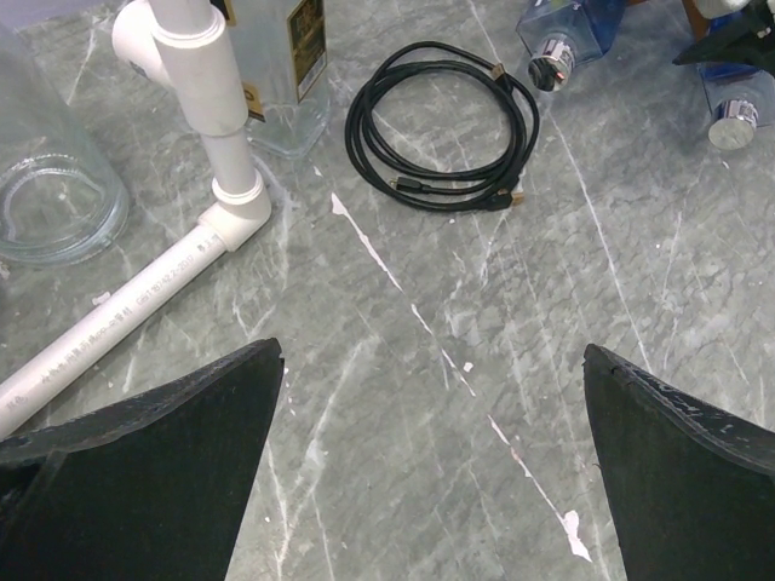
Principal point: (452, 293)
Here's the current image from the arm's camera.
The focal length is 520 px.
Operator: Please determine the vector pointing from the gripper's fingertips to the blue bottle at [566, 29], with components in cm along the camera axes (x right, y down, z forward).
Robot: (9.6, -22.6, 26.1)
